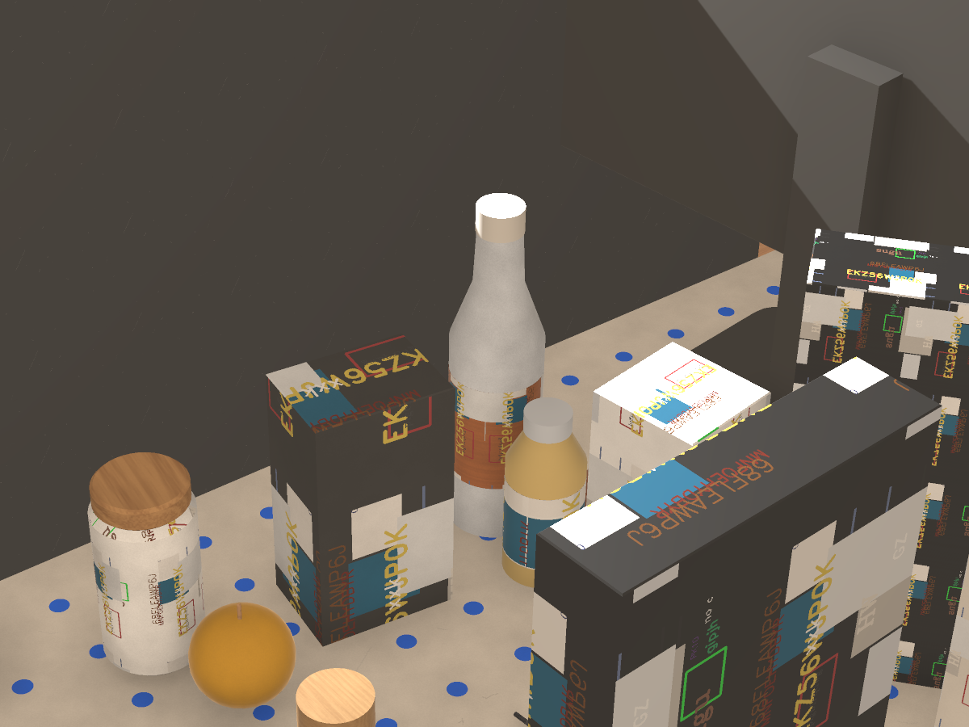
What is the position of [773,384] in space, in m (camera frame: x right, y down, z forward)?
(0.201, 0.015, 1.417)

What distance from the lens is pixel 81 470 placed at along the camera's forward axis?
151.8cm

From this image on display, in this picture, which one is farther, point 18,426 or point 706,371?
point 18,426

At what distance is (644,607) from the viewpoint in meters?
0.839

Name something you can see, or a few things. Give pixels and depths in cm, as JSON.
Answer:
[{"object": "bottle", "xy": [492, 363], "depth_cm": 124.5}, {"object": "jar", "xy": [146, 561], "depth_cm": 115.4}]

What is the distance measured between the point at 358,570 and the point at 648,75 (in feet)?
1.407

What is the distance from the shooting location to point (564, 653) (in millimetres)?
873

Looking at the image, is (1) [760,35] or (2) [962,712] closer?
(2) [962,712]

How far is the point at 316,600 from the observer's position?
48.06 inches

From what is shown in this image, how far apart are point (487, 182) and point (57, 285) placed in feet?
1.255

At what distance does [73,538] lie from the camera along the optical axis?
1.545m

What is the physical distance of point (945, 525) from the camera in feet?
3.764

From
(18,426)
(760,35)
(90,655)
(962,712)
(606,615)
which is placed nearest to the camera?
(606,615)

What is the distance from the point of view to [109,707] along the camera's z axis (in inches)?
46.83

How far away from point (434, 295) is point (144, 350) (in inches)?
10.62

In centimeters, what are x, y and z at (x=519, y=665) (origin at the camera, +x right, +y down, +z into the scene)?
(2.1, 18.1, 122.5)

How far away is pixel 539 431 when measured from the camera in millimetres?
1227

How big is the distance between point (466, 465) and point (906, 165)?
0.337 meters
